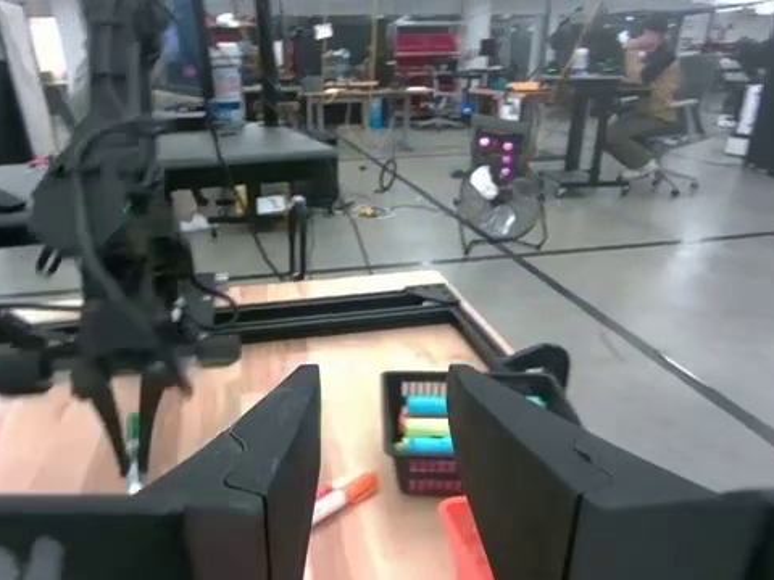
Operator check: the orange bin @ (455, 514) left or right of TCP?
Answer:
right
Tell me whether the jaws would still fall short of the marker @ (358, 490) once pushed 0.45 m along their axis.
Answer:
No.
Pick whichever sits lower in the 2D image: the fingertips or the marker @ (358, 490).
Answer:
The marker @ (358, 490).
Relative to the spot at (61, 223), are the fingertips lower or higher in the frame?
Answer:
Lower.
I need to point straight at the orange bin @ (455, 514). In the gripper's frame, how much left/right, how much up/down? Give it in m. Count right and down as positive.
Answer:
[0.067, 0.194]
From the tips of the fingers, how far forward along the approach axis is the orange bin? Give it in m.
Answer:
0.167
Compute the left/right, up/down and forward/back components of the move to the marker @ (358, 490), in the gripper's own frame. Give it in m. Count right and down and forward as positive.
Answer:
[0.009, 0.232, 0.232]
